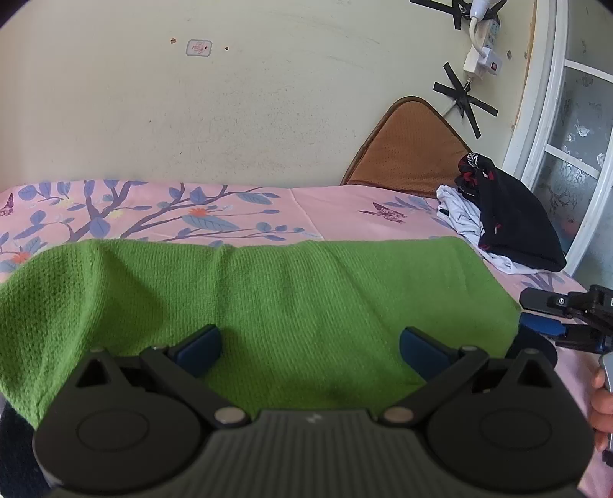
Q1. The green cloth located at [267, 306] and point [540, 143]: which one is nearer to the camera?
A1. The green cloth located at [267, 306].

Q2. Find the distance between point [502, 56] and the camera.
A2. 44.5 cm.

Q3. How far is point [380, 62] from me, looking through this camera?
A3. 39.0 cm.

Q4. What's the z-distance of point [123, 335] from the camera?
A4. 11.8 cm.

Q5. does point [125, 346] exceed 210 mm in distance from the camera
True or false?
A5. False.

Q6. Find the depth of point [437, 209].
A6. 49.8 cm.

